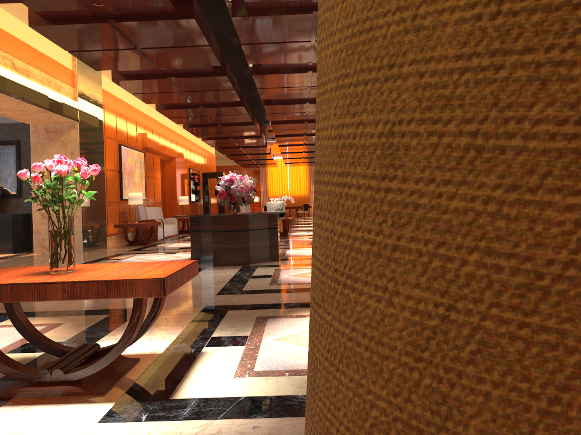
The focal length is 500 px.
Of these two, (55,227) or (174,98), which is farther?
(174,98)

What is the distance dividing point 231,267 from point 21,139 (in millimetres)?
7544

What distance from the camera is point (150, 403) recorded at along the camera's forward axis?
2.16m

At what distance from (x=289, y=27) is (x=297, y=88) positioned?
365cm

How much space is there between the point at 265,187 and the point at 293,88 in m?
24.2

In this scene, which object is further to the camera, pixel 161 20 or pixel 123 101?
pixel 123 101

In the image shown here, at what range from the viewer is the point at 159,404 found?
215 centimetres

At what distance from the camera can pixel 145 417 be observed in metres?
2.01

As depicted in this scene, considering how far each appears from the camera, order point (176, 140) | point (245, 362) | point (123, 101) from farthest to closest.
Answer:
point (176, 140), point (123, 101), point (245, 362)

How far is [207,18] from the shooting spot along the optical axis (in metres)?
8.81

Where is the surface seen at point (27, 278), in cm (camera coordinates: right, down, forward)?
(-121, 38, 231)

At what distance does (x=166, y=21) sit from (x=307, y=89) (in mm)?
4566

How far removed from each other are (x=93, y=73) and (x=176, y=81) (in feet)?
9.92

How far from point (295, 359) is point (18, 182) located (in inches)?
432

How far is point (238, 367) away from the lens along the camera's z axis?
102 inches

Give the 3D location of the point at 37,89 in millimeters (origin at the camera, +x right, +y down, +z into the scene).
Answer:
(-4488, -1920, 8906)

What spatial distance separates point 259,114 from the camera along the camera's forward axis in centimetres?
1812

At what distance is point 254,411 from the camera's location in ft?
6.66

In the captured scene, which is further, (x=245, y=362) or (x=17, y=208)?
(x=17, y=208)

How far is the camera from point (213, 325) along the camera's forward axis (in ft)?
11.6

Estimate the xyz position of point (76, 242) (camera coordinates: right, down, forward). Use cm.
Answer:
(-449, 94, 1053)

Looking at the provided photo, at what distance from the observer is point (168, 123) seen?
18.3 metres

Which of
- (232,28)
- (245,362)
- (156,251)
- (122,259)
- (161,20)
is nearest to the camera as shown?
(245,362)
